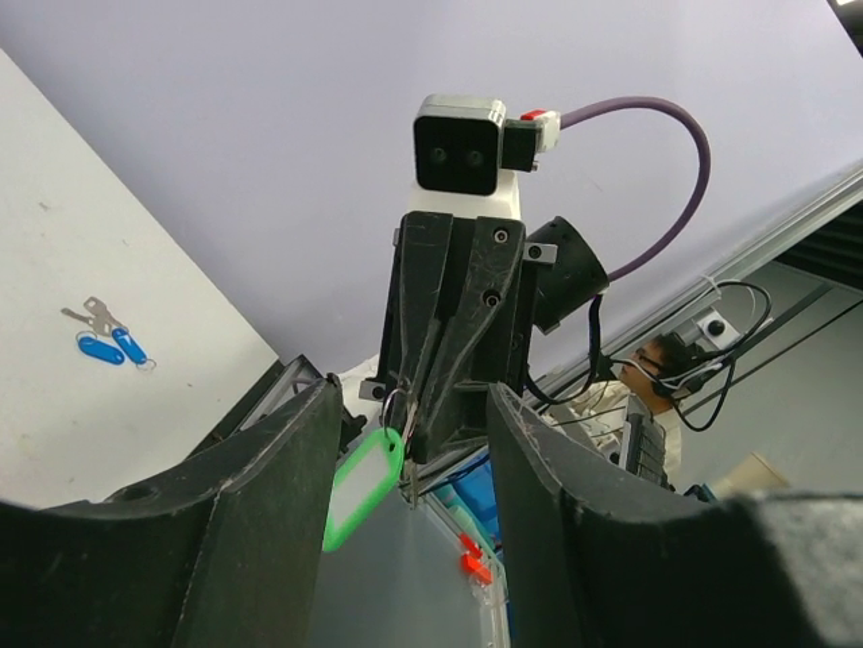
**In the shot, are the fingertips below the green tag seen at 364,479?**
no

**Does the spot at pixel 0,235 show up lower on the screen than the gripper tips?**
no

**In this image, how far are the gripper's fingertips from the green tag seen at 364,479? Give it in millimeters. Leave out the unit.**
38

